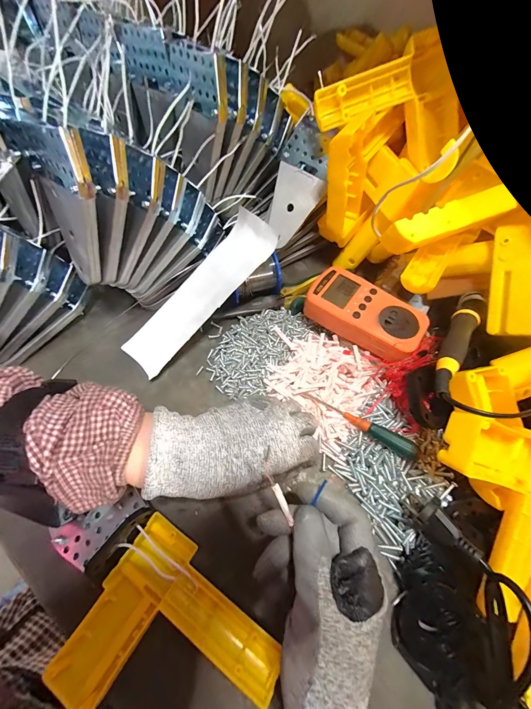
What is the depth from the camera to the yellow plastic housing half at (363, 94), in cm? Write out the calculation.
Opposite edges: (315, 114), (410, 77)
True size across the line of sight: about 10.2 cm
Apparent size = sqrt((410 - 315)^2 + (114 - 77)^2) = 102 px
Focal length: about 280 px
Depth = focal length * true size / apparent size = 280 * 10.2 / 102 = 28.0 cm
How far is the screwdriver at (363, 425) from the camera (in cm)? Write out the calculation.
Opposite edges: (304, 393), (416, 459)
True size across the line of sight: about 13.3 cm
Apparent size = sqrt((416 - 304)^2 + (459 - 393)^2) = 130 px
Depth = focal length * true size / apparent size = 280 * 13.3 / 130 = 28.6 cm
